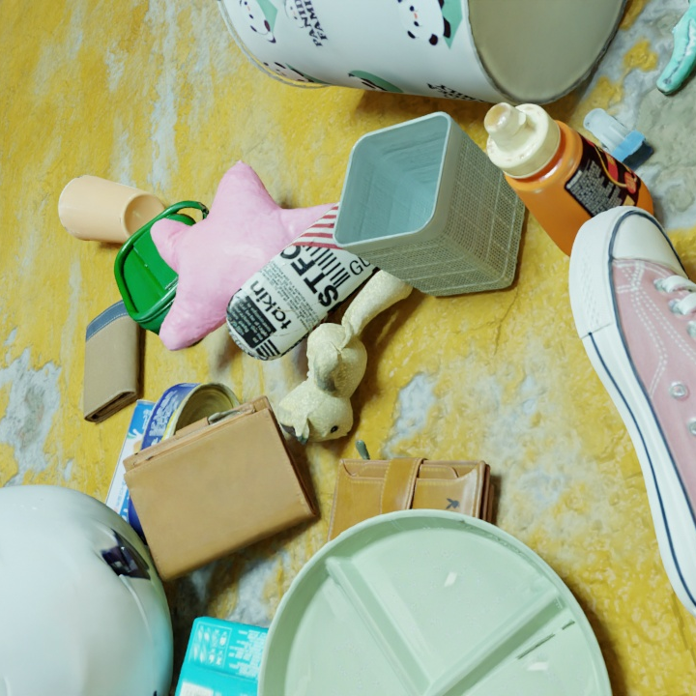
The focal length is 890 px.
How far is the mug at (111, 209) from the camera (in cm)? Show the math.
Opposite edges: (65, 185), (159, 213)
Actual size ~ 11.3 cm
Size in the image = sqrt((159 - 65)**2 + (213 - 185)**2) = 98 px
Depth = focal length * actual size / size in the image = 890 * 11.3 / 98 = 102.6 cm
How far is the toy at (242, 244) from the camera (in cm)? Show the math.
Opposite edges: (306, 207), (171, 350)
Actual size ~ 17.5 cm
Size in the image = sqrt((306 - 171)**2 + (350 - 207)**2) = 197 px
Depth = focal length * actual size / size in the image = 890 * 17.5 / 197 = 79.1 cm
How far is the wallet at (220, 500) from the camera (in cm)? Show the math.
Opposite edges: (138, 520), (291, 452)
Actual size ~ 13.1 cm
Size in the image = sqrt((291 - 138)**2 + (520 - 452)**2) = 167 px
Depth = focal length * actual size / size in the image = 890 * 13.1 / 167 = 69.8 cm
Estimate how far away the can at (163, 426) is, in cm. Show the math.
Opposite edges: (222, 383), (123, 516)
Actual size ~ 14.3 cm
Size in the image = sqrt((222 - 123)**2 + (516 - 383)**2) = 166 px
Depth = focal length * actual size / size in the image = 890 * 14.3 / 166 = 76.7 cm
